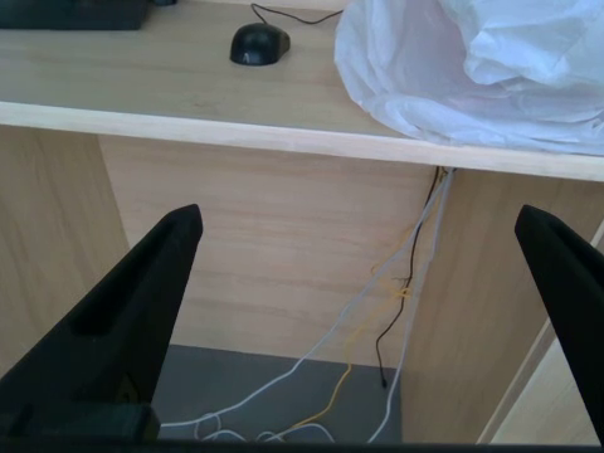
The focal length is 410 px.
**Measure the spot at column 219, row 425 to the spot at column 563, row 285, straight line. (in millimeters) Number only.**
1065

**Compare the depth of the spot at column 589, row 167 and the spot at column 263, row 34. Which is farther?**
spot at column 263, row 34

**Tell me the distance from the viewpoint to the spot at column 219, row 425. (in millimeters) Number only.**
1014

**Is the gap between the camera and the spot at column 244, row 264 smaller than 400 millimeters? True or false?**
False

